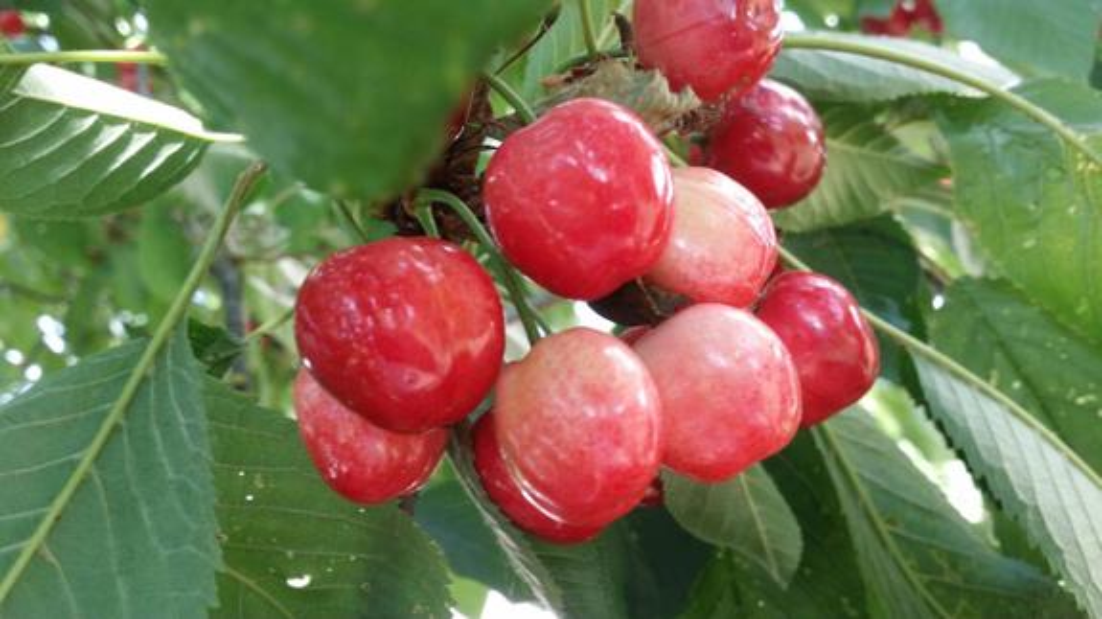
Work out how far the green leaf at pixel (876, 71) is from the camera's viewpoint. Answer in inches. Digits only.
12.1
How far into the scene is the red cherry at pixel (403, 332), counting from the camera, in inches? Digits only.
7.7
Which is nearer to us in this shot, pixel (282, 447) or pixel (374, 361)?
pixel (374, 361)
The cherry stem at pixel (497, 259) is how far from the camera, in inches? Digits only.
8.9
